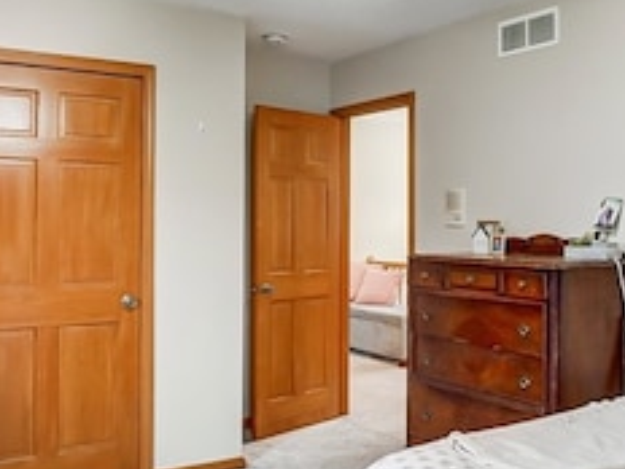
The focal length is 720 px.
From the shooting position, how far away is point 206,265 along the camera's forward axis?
3.80 meters

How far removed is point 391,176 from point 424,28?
11.9 feet

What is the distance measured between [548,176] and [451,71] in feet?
2.93

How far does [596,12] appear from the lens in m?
3.24

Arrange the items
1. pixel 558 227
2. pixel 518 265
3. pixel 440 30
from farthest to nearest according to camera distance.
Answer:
pixel 440 30
pixel 558 227
pixel 518 265

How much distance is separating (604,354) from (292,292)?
2093 millimetres

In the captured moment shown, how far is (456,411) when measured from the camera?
125 inches

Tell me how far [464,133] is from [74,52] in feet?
6.75

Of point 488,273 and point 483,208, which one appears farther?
point 483,208

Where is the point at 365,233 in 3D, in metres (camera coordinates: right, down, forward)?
(0.56, -0.03, 7.63)

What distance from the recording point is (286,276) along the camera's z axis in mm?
4562

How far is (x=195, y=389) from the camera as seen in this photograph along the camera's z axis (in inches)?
148

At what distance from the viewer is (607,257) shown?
10.0ft

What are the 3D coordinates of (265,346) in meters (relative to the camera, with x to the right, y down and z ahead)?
(-0.29, 0.68, 4.47)

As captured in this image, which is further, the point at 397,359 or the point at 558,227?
the point at 397,359

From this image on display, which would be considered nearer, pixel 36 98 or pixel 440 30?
pixel 36 98

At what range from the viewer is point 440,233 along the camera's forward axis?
4.12m

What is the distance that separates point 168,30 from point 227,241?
113cm

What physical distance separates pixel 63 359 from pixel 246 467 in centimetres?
113

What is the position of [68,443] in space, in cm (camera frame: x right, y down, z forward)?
(-116, 99, 349)

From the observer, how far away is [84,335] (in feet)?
11.6

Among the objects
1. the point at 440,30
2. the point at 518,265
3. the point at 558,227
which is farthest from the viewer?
the point at 440,30

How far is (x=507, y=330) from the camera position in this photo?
9.64 feet
